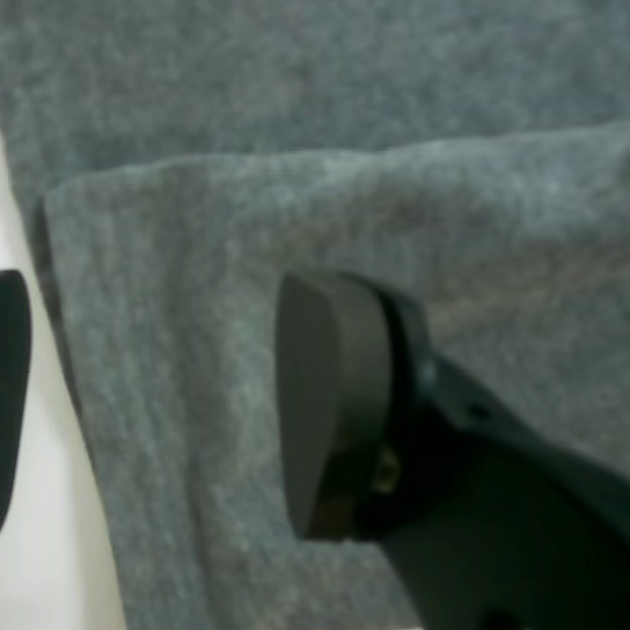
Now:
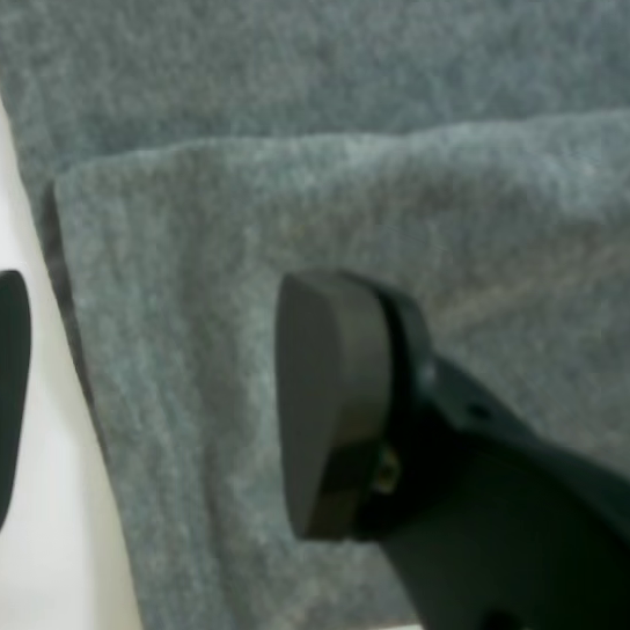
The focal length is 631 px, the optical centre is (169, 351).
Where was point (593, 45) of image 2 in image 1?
[562, 66]
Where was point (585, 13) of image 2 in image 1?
[553, 34]
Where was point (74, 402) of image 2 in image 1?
[64, 411]
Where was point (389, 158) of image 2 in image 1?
[365, 174]
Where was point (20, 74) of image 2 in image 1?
[12, 93]
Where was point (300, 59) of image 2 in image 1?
[280, 80]
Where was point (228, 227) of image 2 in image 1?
[211, 242]
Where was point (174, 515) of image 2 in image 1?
[159, 522]
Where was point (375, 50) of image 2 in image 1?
[353, 71]
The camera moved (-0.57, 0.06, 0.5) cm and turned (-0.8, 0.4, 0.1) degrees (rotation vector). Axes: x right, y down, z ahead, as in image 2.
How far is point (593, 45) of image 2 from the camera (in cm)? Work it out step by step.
In image 1: (562, 66)
Lens distortion: small
Corrected for the turn = (562, 66) rotated by (0.8, -0.4, -0.1) degrees = (558, 56)
Parallax in x = 558 - 593 = -35 px
Pixels from centre = 558 - 169 = 389 px
Depth = (focal length * move right - pixels from centre * move ahead) / parallax = (631 * (-0.57) - 389 * 0.5) / (-35) = (-359.67 - 194.5) / (-35) = -554.17 / (-35) = 15.8 cm
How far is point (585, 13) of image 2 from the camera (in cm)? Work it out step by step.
In image 1: (553, 34)
Lens distortion: small
Corrected for the turn = (553, 34) rotated by (0.8, -0.4, -0.1) degrees = (549, 24)
Parallax in x = 549 - 585 = -36 px
Pixels from centre = 549 - 169 = 380 px
Depth = (focal length * move right - pixels from centre * move ahead) / parallax = (631 * (-0.57) - 380 * 0.5) / (-36) = (-359.67 - 190) / (-36) = -549.67 / (-36) = 15.3 cm
